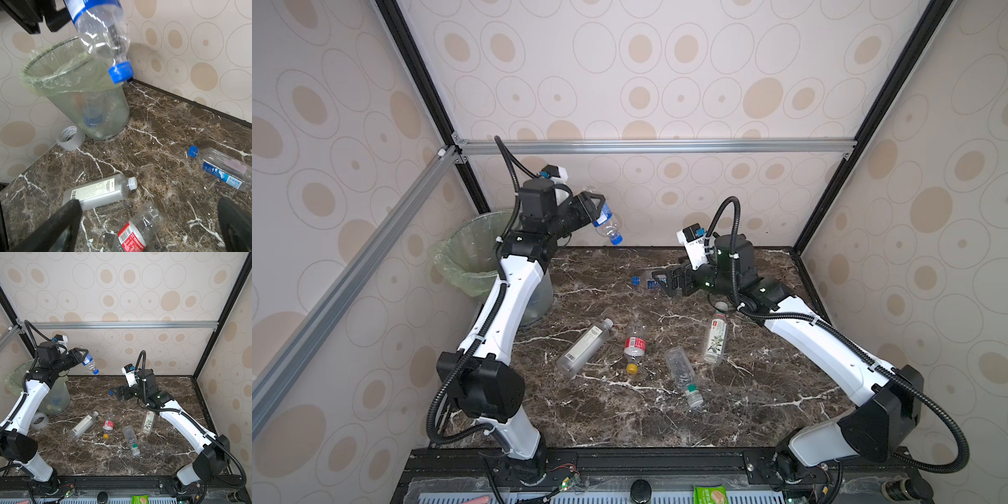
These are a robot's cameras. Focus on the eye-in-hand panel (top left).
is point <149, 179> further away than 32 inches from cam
No
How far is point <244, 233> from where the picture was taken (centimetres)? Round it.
6 centimetres
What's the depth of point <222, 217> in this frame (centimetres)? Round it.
8 centimetres
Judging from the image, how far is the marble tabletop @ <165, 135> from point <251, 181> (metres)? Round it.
0.27 metres
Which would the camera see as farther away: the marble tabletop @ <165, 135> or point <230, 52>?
The marble tabletop @ <165, 135>
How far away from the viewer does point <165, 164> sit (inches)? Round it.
17 inches
